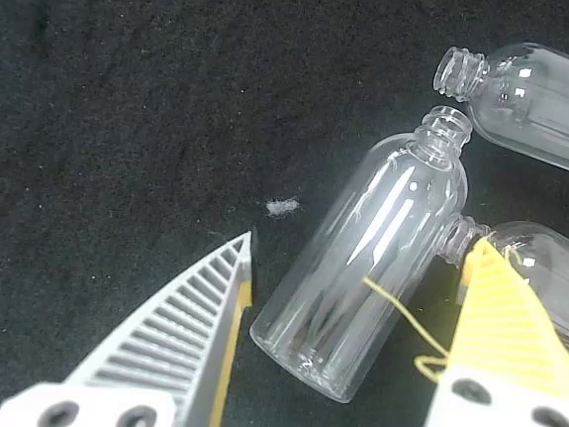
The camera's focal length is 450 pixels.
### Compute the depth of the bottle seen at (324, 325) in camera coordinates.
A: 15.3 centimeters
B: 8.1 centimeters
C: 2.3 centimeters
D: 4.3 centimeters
A

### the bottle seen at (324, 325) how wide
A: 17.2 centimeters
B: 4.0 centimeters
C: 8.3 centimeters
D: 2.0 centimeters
B

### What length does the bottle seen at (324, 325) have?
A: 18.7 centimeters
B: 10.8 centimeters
B

